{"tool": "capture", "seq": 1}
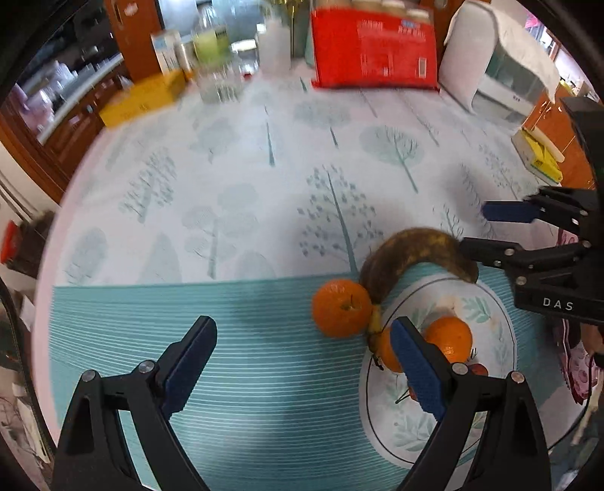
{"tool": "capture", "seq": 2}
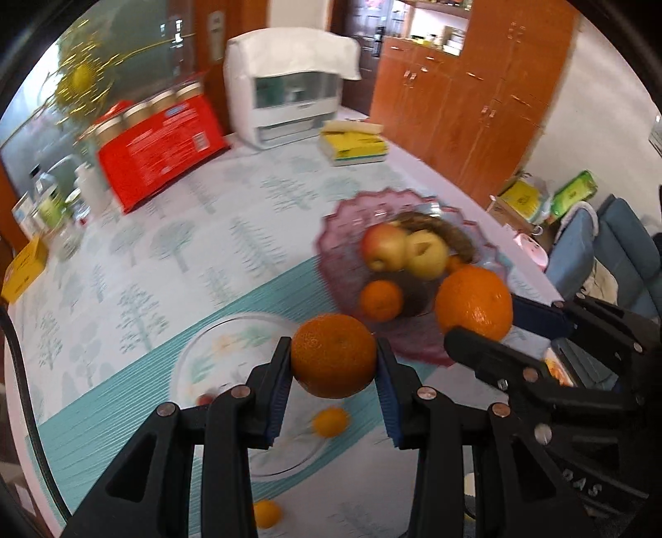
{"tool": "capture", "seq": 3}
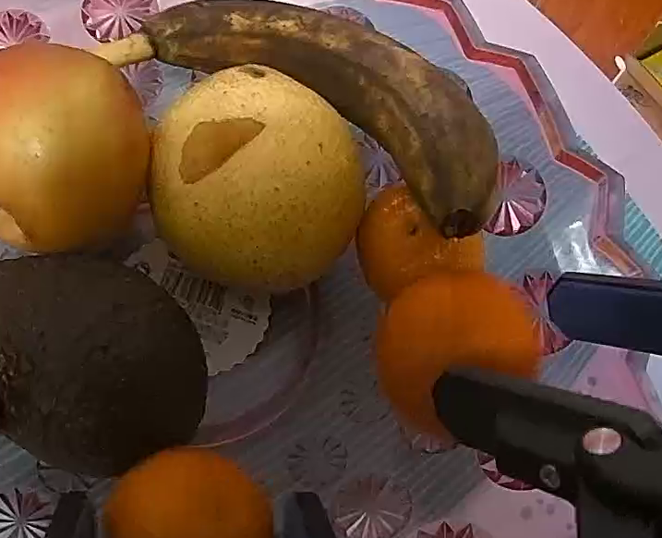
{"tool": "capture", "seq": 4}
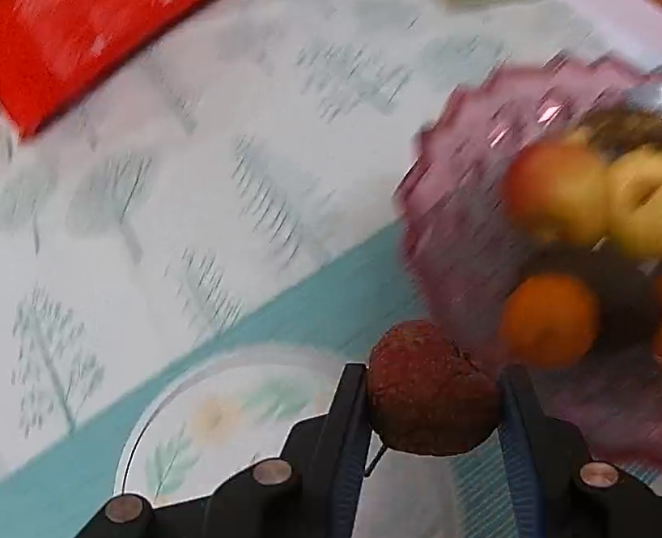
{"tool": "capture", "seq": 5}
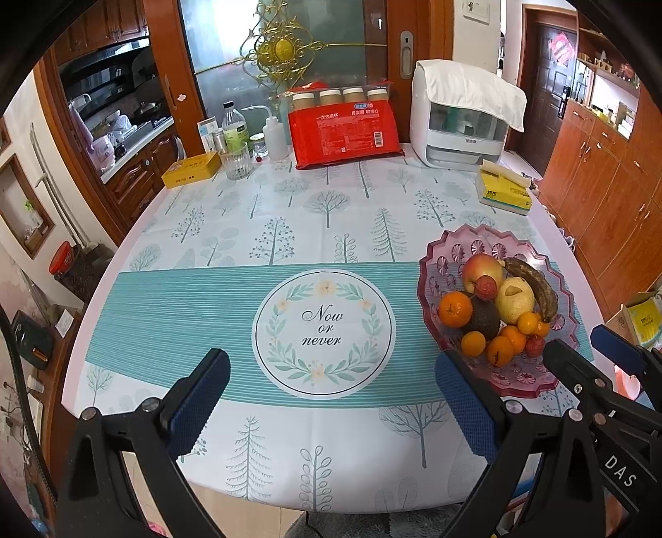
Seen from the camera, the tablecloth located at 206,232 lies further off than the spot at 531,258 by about one hundred seventy millimetres.
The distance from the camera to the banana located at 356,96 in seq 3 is one hundred sixty-nine millimetres.
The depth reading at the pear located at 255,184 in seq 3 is one hundred forty-nine millimetres.
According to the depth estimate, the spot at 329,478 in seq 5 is two hundred twenty-seven millimetres from the camera.
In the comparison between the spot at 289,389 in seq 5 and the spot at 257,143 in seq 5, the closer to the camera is the spot at 289,389 in seq 5.
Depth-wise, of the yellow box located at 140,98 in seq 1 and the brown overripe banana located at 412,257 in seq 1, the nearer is the brown overripe banana.
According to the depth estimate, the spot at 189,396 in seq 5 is seventy-three millimetres from the camera.
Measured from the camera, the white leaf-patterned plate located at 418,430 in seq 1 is one hundred forty-two millimetres away.
